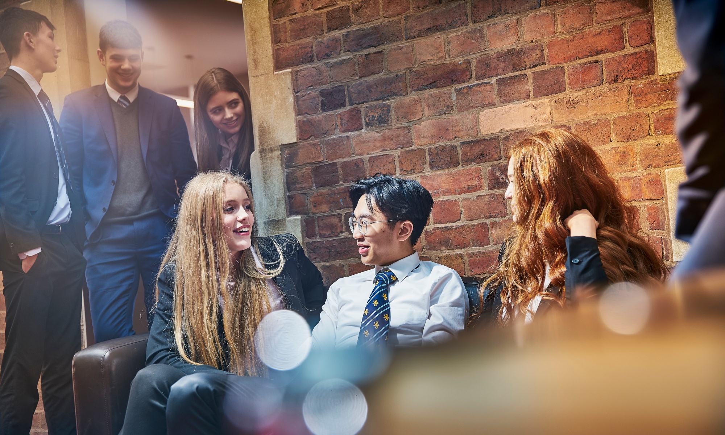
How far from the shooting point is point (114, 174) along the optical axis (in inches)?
102

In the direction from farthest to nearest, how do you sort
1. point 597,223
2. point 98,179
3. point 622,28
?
point 98,179, point 622,28, point 597,223

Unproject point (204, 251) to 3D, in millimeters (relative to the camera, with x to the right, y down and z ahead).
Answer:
(-679, 144, 2158)

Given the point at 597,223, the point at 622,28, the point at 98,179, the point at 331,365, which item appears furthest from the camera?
the point at 98,179

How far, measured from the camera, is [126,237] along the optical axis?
2.61 m

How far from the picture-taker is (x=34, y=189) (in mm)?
2432

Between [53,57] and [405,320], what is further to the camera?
[53,57]

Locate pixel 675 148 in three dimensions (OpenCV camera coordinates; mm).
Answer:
(1268, -281, 2029)

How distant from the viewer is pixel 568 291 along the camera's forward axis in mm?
1608

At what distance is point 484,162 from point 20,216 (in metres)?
2.19

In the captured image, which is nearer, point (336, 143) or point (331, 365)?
point (331, 365)

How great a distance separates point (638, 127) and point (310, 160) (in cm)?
155

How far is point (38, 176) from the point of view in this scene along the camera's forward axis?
245 centimetres

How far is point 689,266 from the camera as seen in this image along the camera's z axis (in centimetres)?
51

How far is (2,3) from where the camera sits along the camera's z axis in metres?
2.77

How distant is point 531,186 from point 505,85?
70 centimetres

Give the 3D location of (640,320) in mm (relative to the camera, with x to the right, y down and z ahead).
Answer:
(116, 43, 210)

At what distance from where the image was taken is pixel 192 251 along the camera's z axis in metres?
2.15

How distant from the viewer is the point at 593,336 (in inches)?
8.2

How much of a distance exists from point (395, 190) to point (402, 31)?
2.79ft

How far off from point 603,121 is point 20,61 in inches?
111

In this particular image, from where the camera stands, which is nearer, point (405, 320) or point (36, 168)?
point (405, 320)

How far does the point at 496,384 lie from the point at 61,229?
276cm
